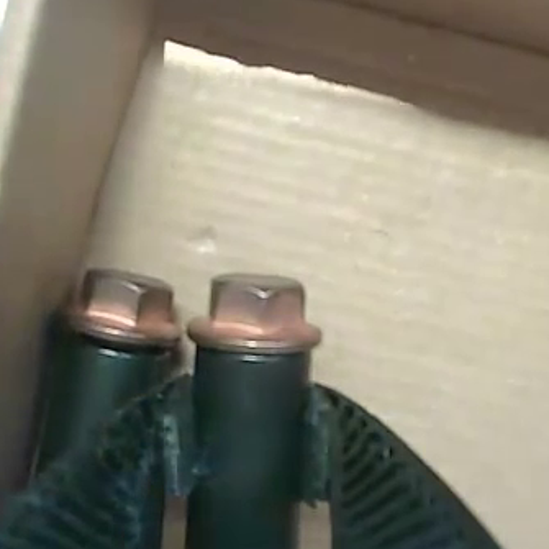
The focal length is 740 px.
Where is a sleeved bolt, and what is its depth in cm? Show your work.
Pixel: (240, 515)
Edge pixels: (193, 464), (305, 465)
Span in pixels = √((305 - 193)² + (465 - 464)²) = 112 px
True span ≈ 1.8 cm
Depth = focal length · true span / span in pixels = 740 · 1.8 / 112 = 11.9 cm
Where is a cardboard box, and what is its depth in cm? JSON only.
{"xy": [23, 182], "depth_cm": 9.5}
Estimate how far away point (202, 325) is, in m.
0.116
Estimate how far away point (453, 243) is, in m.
0.144
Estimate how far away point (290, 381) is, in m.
0.114
